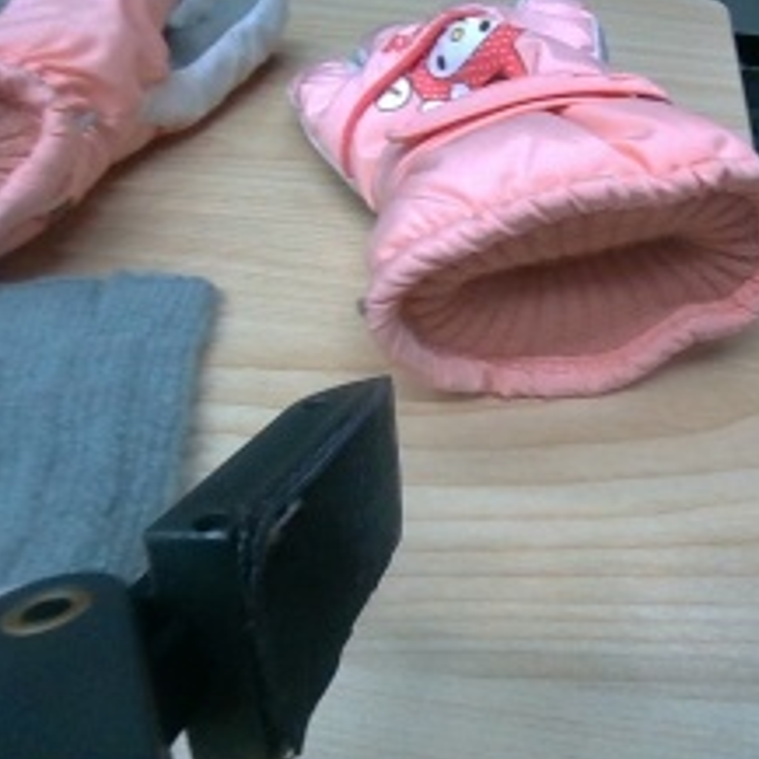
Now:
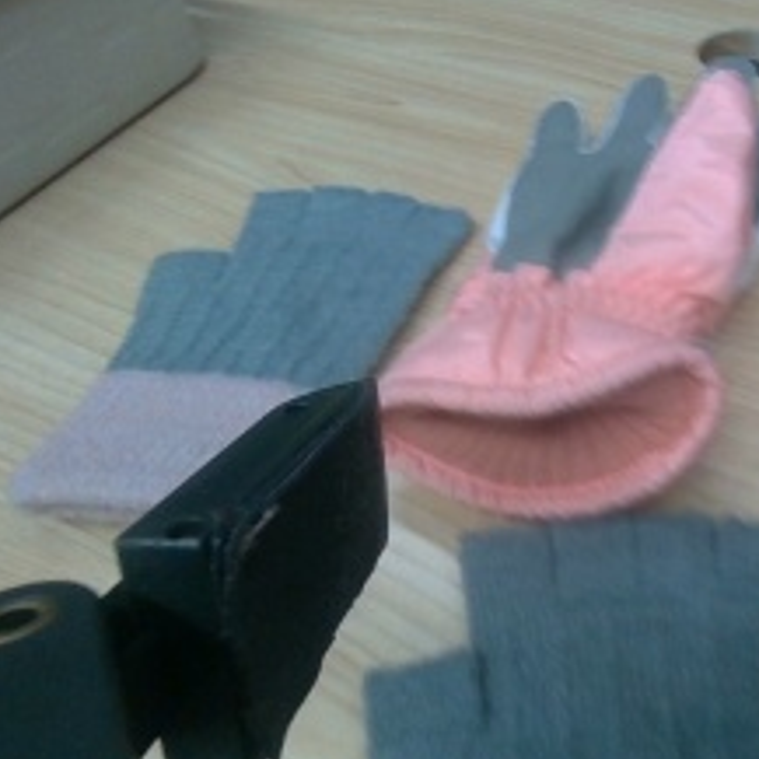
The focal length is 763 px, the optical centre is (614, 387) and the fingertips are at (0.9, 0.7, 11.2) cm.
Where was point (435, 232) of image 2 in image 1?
out of view
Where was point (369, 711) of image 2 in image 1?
out of view
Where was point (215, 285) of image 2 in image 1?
out of view
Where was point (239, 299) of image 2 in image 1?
out of view
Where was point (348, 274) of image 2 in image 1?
out of view
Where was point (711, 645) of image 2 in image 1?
[62, 366]
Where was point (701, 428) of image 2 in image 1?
[41, 151]
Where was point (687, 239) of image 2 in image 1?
[58, 19]
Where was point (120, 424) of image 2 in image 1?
out of view
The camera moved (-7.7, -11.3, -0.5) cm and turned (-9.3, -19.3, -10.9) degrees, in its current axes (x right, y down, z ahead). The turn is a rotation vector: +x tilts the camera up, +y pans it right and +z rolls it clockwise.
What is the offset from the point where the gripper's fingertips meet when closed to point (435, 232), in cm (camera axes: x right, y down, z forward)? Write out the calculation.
In image 1: out of view, so can't triangulate
Estimated depth ≈ 29.4 cm
Right of the camera = (x - centre x) × depth / focal length = (435 - 614) × 29.4 / 763 = -6.9 cm
Down from the camera = (y - centre y) × depth / focal length = (232 - 387) × 29.4 / 763 = -6.0 cm
Offset = (right, down, depth) - fingertips = (-6.9, -6.0, 29.4) - (0.9, 0.7, 11.2) = (-7.8, -6.7, 18.2) cm
If I closed now, would that point be between the fingertips? no
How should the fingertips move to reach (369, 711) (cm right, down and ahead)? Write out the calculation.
In image 1: out of view, so can't triangulate
Estimated depth ≈ 18.4 cm
Right of the camera = (x - centre x) × depth / focal length = (369 - 614) × 18.4 / 763 = -5.9 cm
Down from the camera = (y - centre y) × depth / focal length = (711 - 387) × 18.4 / 763 = 7.8 cm
Offset = (right, down, depth) - fingertips = (-5.9, 7.8, 18.4) - (0.9, 0.7, 11.2) = (-6.8, 7.1, 7.2) cm
If I closed now, would that point be between the fingertips? no
